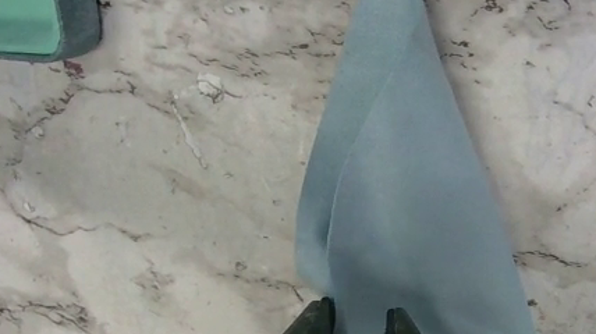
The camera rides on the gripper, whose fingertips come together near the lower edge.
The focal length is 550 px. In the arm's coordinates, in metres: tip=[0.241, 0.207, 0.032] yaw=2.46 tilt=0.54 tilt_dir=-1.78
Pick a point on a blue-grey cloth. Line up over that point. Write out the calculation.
Blue-grey cloth: at (400, 230)
Spot straight below the gripper: (376, 290)
Error right in the picture ≈ 0.008 m
Error up in the picture ≈ 0.021 m
Picture right, in the arm's axes = (cos(yaw), sin(yaw)) = (cos(2.46), sin(2.46)) = (-0.777, 0.630)
Picture up, in the arm's axes = (-sin(yaw), cos(yaw)) = (-0.630, -0.777)
Move = error right × picture right + error up × picture up = 0.008 × (-0.777, 0.630) + 0.021 × (-0.630, -0.777) = (-0.019, -0.011) m
New position = tip + move = (0.241, 0.207) + (-0.019, -0.011) = (0.222, 0.196) m
Length of the move = √((-0.019)² + (-0.011)²) = 0.022 m
Lined up before moving (within 0.02 m)? 0.022 ≥ 0.02, so no
